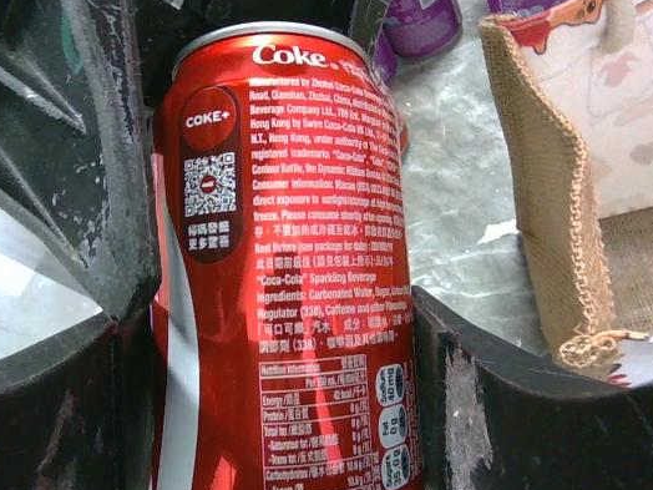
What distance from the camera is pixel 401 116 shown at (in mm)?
374

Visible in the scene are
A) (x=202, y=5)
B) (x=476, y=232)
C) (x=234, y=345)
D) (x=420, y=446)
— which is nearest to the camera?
(x=420, y=446)

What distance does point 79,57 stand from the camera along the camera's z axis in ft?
0.31

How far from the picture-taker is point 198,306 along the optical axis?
0.10 meters

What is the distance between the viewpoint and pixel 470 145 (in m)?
0.36

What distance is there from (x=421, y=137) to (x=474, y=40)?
10.4 centimetres

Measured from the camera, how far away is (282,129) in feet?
0.33

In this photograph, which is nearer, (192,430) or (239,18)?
(192,430)

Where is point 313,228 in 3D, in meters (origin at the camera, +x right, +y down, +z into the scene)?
(-0.003, -0.003, 0.100)

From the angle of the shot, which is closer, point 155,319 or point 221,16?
point 155,319

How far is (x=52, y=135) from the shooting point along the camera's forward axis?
3.94 inches

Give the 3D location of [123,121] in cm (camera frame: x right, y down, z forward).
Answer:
(-3.8, -2.3, 8.9)

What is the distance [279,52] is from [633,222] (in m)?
0.25

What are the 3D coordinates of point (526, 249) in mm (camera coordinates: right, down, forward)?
(116, 3, 288)

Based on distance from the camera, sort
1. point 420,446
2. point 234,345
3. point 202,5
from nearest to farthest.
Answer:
point 420,446, point 234,345, point 202,5

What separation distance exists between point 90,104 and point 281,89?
0.04 m

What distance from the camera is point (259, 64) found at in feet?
0.34

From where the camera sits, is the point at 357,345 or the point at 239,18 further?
the point at 239,18

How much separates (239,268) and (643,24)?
0.646 feet

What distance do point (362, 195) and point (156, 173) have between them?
46mm

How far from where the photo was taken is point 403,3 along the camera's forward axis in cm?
37.3

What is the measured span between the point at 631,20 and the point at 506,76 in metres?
0.05

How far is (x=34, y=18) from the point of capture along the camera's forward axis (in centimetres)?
10.4
